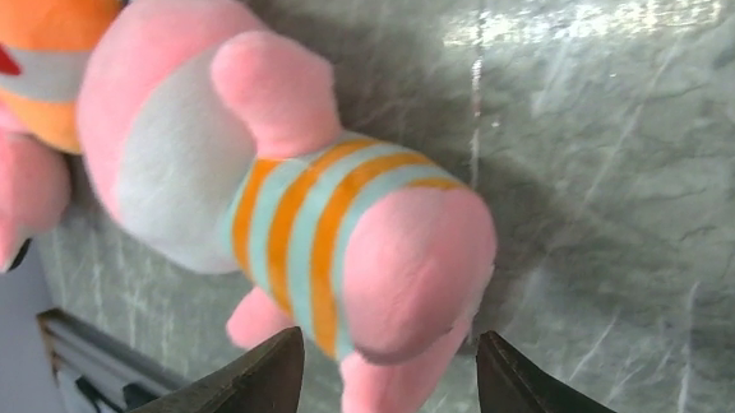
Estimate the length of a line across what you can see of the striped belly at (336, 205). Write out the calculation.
Physical span ≈ 6.2 cm
Endpoints: (275, 298), (379, 142)
Span in pixels = √((379 − 275)² + (298 − 142)²) = 187 px
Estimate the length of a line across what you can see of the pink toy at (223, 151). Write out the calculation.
Physical span ≈ 15.4 cm
Endpoints: (101, 43), (452, 354)
Span in pixels = √((452 − 101)² + (354 − 43)²) = 469 px
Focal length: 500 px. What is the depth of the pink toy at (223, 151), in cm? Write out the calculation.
Depth = focal length × physical span ÷ span in pixels = 500 × 15.4 ÷ 469 = 16.4 cm
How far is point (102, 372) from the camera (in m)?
0.48
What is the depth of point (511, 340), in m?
0.20
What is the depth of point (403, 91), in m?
0.19
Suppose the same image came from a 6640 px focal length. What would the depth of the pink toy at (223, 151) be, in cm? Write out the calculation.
Depth = focal length × physical span ÷ span in pixels = 6640 × 15.4 ÷ 469 = 218.0 cm
